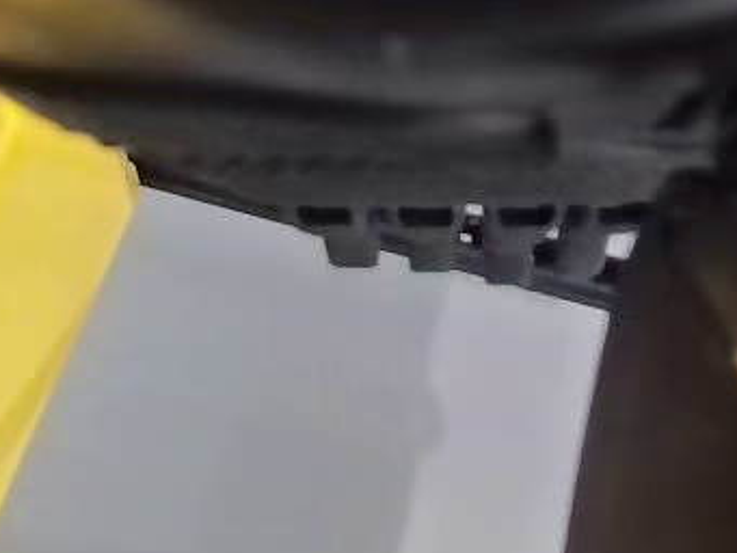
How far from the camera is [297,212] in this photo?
4.37 inches

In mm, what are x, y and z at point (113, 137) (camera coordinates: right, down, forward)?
(-25, -13, 70)

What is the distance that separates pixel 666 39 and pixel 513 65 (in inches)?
0.47

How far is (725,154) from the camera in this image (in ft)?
0.179

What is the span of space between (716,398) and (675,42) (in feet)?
0.091

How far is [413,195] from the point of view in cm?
8.4

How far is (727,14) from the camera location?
0.153ft

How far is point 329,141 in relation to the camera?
0.225 ft

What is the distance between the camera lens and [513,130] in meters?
0.061

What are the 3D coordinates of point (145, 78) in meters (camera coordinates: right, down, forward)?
(-0.019, -0.017, 0.061)

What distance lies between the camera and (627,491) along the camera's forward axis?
2.19 inches

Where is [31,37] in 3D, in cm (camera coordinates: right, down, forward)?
(-2.7, -1.9, 6.0)

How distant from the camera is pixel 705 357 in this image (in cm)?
4.7

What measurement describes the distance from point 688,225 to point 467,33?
0.94 inches

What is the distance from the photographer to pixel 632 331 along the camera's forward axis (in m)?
0.057

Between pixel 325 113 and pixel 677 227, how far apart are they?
0.110 feet
